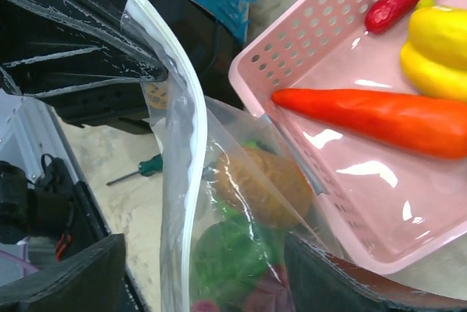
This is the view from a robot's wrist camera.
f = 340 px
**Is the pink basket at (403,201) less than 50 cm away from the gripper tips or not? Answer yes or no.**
Yes

